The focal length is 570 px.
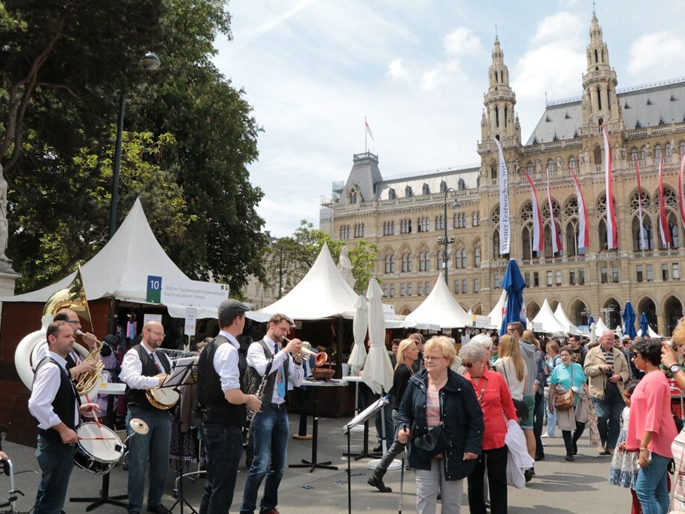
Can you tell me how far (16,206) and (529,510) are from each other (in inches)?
702

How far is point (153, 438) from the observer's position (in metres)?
5.75

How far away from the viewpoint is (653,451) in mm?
4410

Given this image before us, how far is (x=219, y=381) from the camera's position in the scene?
4410 mm

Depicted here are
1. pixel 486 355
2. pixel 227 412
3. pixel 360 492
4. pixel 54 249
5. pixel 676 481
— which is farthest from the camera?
pixel 54 249

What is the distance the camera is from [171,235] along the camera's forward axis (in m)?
18.4

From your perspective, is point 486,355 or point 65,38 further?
point 65,38

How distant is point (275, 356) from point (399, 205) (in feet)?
214

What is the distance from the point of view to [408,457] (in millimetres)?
4566

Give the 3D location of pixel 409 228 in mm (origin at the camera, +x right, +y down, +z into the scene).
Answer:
(8182, -3491, 69234)

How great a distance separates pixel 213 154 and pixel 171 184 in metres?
3.33

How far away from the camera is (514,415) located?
5.11 meters

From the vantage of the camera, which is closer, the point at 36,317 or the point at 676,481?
the point at 676,481

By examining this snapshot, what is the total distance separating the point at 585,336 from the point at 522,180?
30.1 meters

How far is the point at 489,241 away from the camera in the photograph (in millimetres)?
61111

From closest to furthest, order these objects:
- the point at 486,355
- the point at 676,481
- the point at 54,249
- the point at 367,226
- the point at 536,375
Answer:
the point at 676,481 < the point at 486,355 < the point at 536,375 < the point at 54,249 < the point at 367,226

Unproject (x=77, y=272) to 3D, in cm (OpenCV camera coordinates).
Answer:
(-368, 22, 780)

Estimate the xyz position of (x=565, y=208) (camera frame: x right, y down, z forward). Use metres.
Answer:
(22.52, -4.87, 57.51)

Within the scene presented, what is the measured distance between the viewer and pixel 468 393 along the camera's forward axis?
4470 millimetres

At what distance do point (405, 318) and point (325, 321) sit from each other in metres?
2.75

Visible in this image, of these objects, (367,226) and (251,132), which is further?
(367,226)

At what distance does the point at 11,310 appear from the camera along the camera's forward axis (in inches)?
385

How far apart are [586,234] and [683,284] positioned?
14608 millimetres
